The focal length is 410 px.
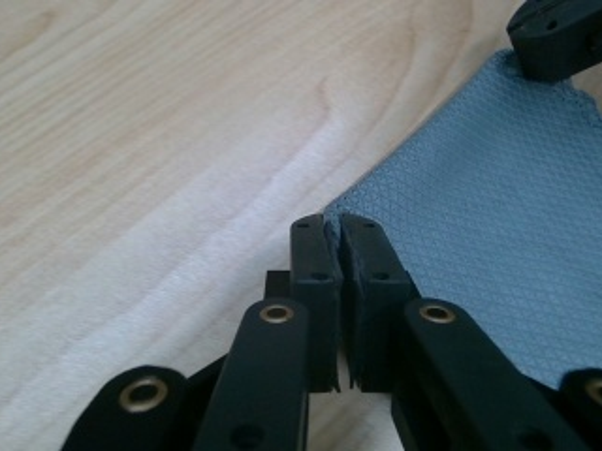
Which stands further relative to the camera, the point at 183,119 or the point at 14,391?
the point at 183,119

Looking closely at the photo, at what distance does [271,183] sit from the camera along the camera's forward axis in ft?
0.42

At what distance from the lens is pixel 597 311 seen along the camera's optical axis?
97 mm

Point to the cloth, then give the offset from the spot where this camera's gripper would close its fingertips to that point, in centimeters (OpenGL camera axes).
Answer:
(503, 188), offset (4.8, 1.7, -0.1)

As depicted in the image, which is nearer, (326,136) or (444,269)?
(444,269)

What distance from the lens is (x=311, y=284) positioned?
76mm

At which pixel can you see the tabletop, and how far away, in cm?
[81,141], 13.0 cm

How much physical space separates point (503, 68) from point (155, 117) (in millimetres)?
119

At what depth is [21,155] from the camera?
0.13 meters

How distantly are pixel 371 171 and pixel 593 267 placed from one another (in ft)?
0.20

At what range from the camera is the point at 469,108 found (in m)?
0.13

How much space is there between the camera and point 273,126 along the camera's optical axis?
0.14 meters

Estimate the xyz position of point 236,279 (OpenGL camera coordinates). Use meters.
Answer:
(-0.018, -0.015, -0.114)

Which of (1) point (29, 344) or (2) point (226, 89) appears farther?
(2) point (226, 89)

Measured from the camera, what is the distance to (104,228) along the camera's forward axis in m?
0.12

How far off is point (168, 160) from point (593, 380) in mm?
117

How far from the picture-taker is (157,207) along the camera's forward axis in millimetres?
122

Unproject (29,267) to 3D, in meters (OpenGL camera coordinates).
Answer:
(-0.076, -0.012, -0.111)

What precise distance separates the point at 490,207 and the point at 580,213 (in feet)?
0.08
